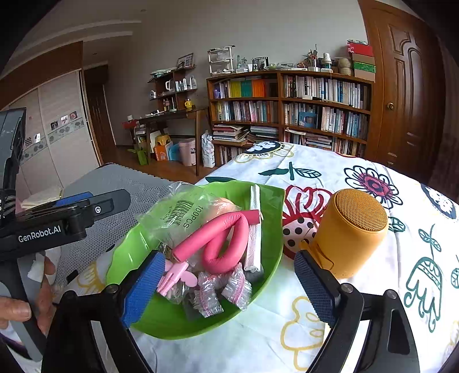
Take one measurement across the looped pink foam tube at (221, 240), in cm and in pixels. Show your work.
Real size ≈ 4.5 cm
Opposite edges: (207, 222), (238, 261)
Size in pixels = √((238 − 207)² + (261 − 222)²) = 50 px
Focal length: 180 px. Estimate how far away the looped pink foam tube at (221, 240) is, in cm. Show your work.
Depth = focal length × real size ÷ size in pixels = 180 × 4.5 ÷ 50 = 16.2 cm
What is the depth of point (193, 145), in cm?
212.8
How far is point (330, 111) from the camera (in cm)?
116.0
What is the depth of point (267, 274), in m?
0.144
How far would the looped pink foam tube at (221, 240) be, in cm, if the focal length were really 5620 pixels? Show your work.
Depth = focal length × real size ÷ size in pixels = 5620 × 4.5 ÷ 50 = 505.8 cm
